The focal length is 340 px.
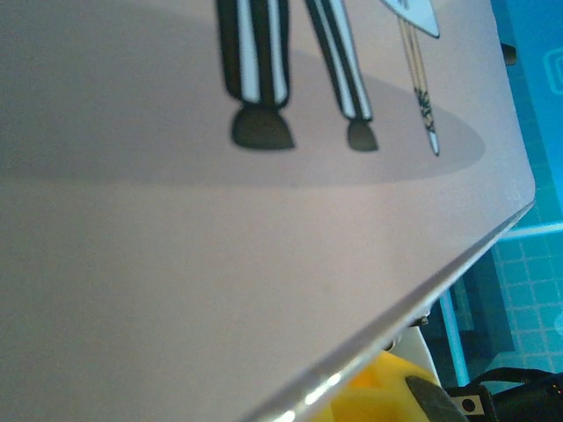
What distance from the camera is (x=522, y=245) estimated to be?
541mm

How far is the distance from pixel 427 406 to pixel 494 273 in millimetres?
602

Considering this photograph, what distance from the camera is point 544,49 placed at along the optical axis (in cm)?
54.5

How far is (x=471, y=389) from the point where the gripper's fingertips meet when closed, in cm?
14.8

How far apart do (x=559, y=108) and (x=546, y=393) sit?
19.74 inches

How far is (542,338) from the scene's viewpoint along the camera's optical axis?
20.78 inches

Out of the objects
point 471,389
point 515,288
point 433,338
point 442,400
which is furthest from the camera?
point 433,338

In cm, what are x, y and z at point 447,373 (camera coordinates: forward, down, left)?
(57.4, 27.6, -28.1)

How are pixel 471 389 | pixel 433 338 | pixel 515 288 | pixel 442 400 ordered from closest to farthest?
1. pixel 442 400
2. pixel 471 389
3. pixel 515 288
4. pixel 433 338

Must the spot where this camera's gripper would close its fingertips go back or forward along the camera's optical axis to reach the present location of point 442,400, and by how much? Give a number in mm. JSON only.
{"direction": "back", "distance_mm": 38}

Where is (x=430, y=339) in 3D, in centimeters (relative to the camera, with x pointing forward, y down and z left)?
(58.4, 22.2, -25.6)

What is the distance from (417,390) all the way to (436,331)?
1.981 feet

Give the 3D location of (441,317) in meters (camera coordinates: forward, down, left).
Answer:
(0.580, 0.183, -0.272)

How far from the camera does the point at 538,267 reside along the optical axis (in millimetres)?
531

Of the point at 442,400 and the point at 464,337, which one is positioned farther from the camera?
the point at 464,337

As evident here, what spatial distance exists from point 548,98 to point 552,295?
311 mm

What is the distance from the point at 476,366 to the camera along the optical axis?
0.560 metres

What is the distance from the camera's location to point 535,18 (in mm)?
552

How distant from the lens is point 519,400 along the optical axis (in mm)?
215

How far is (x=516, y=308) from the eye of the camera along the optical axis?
54.1cm

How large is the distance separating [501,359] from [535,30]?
0.537 meters

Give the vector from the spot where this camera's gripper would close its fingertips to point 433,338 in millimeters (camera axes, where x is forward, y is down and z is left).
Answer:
(490, 186, -259)

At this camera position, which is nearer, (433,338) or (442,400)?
(442,400)

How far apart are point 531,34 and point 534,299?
0.427 m

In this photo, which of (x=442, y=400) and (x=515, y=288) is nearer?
(x=442, y=400)

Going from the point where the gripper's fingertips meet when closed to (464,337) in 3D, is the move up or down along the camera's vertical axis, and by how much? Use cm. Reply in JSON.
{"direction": "down", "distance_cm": 17.8}

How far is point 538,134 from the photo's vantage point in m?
0.540
